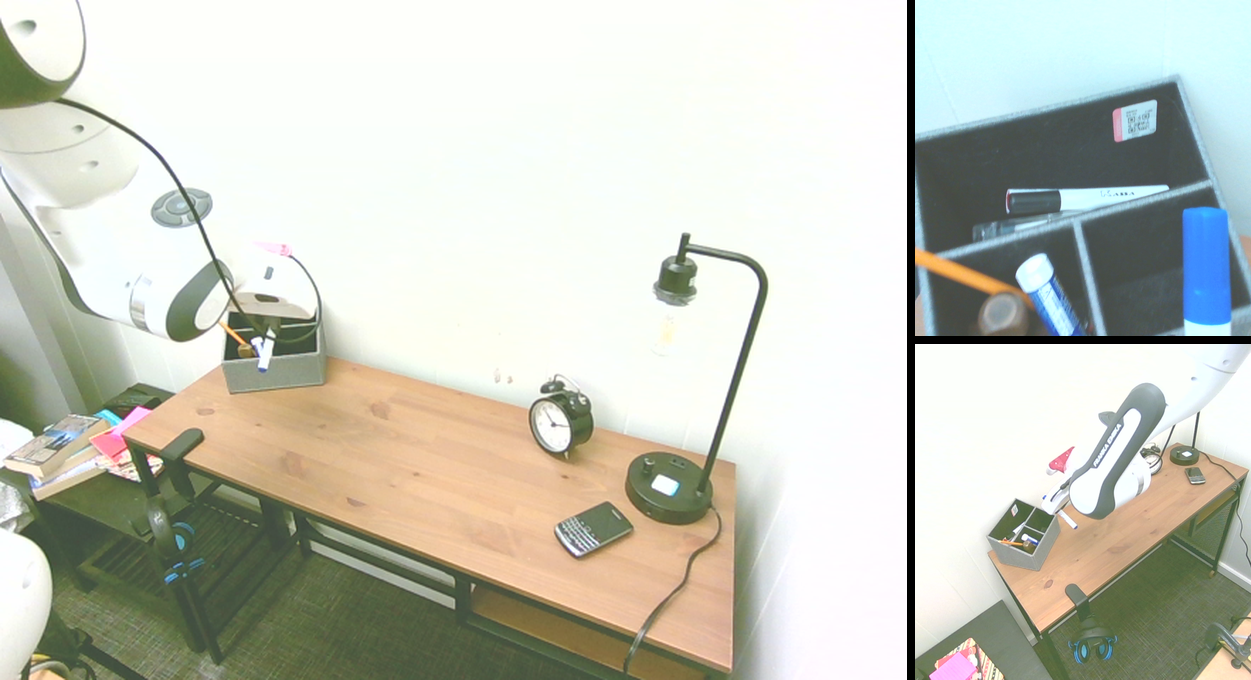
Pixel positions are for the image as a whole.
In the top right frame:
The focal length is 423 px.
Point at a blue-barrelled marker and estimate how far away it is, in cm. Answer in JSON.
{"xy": [1049, 295], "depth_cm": 27.9}
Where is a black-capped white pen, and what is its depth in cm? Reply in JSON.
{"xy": [1084, 199], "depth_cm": 32.3}
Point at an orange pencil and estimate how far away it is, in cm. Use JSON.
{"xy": [944, 269], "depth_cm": 24.6}
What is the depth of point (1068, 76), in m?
0.34
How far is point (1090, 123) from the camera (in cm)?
30.6
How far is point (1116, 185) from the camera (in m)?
0.36
